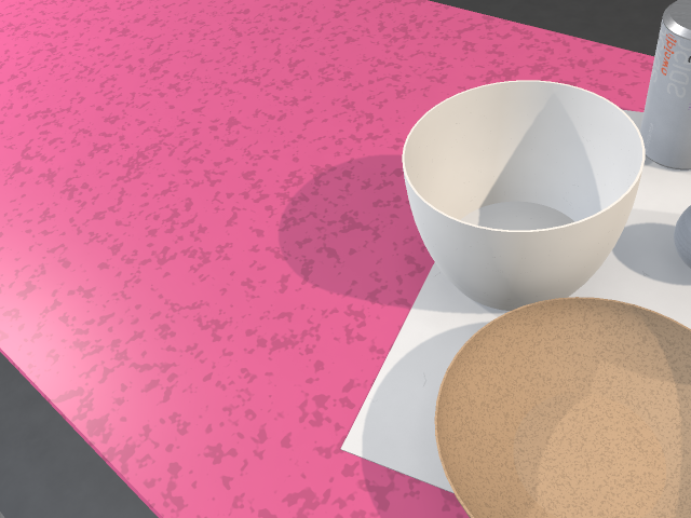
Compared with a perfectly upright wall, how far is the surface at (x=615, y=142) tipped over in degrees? 4 deg.
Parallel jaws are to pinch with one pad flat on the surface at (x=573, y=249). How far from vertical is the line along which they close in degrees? 87 deg.
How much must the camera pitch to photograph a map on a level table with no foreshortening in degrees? 43 deg.
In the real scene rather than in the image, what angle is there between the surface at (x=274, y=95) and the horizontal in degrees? 0 deg.
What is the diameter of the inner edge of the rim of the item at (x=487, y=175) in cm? 15.0 cm.
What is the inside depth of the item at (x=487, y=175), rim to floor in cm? 10.1 cm.
